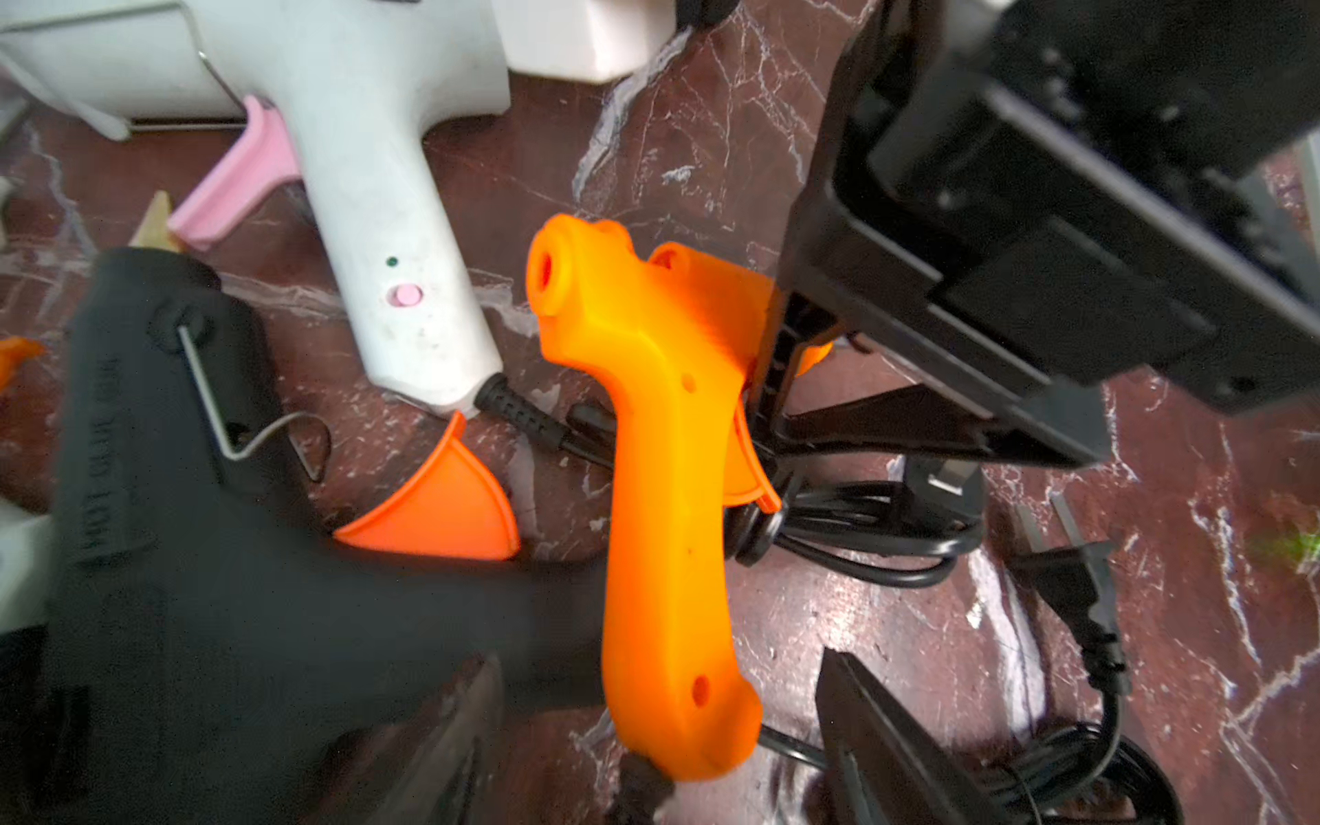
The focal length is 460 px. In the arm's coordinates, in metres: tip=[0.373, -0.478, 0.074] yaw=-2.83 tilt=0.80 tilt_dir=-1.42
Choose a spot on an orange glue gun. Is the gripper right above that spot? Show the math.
Orange glue gun: at (663, 428)
Spot straight below the gripper: (659, 671)
Gap right in the image ≈ -0.003 m
Gap up in the image ≈ 0.043 m
Image right, in the arm's axes = (cos(yaw), sin(yaw)) = (cos(-2.83), sin(-2.83)) = (-0.952, -0.307)
Image up, in the arm's axes = (-sin(yaw), cos(yaw)) = (0.307, -0.952)
Move = gap right × image right + gap up × image up = -0.003 × (-0.952, -0.307) + 0.043 × (0.307, -0.952) = (0.016, -0.040) m
Goal = tip + move = (0.373, -0.478) + (0.016, -0.040) = (0.389, -0.518) m
Length of the move = √(0.016² + (-0.040)²) = 0.043 m
Lined up (within 0.02 m)? 0.043 ≥ 0.02, so no
